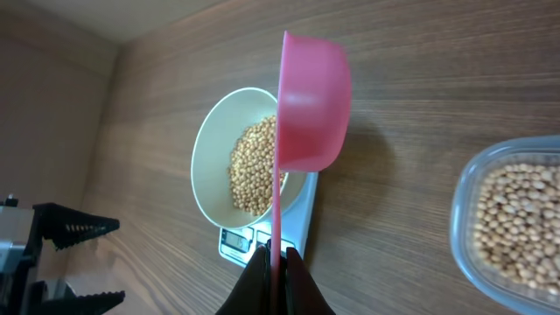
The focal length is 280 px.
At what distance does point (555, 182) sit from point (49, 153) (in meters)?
1.089

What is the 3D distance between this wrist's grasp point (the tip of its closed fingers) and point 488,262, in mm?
194

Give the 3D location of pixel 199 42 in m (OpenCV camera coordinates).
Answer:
(-0.171, -0.254, 0.627)

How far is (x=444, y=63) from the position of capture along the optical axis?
0.302 metres

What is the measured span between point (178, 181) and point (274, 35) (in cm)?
33.9

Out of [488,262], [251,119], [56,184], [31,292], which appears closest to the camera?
[488,262]

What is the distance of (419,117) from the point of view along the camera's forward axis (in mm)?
309

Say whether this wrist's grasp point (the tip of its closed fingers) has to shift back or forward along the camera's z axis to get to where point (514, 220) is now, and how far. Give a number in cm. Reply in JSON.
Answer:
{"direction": "forward", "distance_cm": 11.1}

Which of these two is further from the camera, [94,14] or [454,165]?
[94,14]

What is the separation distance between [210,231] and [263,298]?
17.81 inches

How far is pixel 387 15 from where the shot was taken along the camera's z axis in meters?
0.353

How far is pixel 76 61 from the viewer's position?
2.848 ft

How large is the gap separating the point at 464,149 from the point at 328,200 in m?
0.158

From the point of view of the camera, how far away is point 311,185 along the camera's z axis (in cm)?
35.5

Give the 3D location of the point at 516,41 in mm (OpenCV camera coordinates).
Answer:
(226, -109, 265)

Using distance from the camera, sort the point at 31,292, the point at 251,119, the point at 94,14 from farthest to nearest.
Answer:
the point at 94,14
the point at 251,119
the point at 31,292

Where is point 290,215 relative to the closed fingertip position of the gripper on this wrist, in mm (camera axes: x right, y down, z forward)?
(18, 40, 267)

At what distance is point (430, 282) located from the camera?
0.275 meters

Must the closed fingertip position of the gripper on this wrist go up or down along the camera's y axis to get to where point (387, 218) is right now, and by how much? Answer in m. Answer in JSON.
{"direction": "down", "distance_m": 0.032}

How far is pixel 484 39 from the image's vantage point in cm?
28.2

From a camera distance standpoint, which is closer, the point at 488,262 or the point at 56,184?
the point at 488,262

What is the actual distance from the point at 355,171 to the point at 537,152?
0.173 m

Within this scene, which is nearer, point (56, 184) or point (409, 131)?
point (409, 131)

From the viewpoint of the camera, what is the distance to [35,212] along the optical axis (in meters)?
0.299

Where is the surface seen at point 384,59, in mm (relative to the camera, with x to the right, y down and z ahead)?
(131, -120, 346)

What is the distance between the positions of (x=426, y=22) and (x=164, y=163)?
54.8 centimetres

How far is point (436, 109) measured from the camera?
0.299m
